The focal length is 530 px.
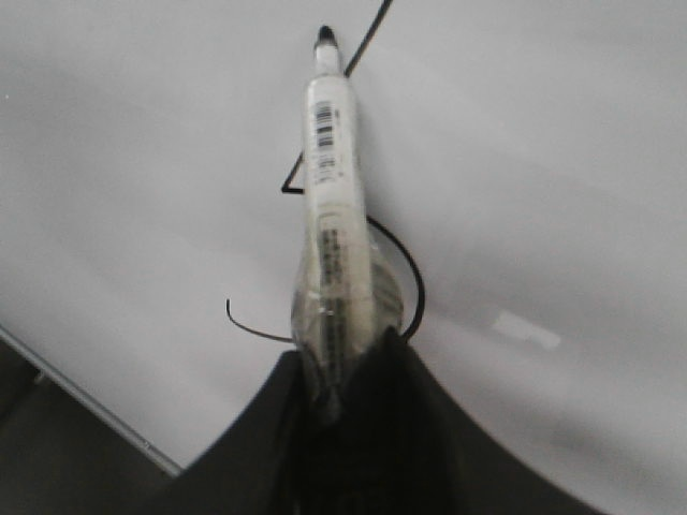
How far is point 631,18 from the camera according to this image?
121mm

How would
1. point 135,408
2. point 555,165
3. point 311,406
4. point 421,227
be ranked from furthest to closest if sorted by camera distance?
1. point 135,408
2. point 421,227
3. point 555,165
4. point 311,406

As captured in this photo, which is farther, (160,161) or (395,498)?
(160,161)

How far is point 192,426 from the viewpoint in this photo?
1.077 feet

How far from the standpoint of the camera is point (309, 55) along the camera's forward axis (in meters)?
0.172

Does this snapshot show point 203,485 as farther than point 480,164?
No

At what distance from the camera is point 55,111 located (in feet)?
0.871

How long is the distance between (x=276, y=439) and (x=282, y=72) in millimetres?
134

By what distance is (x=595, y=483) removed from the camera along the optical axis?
17.5cm

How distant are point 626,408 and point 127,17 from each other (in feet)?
0.743

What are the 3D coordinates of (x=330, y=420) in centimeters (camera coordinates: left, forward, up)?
(0.2, 8.4, -2.8)

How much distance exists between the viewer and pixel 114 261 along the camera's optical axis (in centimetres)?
29.5

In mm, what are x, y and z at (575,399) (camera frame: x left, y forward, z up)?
(-74, 167, -49)

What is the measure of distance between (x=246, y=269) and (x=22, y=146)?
0.162 metres

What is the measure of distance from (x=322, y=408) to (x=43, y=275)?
326 mm

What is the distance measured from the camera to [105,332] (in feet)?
1.111

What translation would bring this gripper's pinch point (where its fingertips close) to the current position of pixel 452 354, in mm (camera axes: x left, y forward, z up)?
(-37, 71, -7)

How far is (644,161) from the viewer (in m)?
0.131

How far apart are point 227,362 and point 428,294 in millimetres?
133

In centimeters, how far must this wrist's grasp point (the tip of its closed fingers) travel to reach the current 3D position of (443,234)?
7.1

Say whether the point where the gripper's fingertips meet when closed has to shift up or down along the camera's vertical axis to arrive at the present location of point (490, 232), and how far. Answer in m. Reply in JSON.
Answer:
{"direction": "up", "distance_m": 0.036}

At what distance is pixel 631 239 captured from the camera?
140 mm

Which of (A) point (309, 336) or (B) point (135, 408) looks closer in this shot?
(A) point (309, 336)

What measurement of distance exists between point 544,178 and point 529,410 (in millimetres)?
81

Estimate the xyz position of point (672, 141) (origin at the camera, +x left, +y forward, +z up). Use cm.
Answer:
(-7.8, 12.6, 2.5)

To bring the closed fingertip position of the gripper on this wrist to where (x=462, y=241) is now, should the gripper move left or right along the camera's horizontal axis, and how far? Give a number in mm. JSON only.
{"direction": "right", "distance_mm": 36}

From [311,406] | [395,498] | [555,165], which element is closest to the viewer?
[395,498]
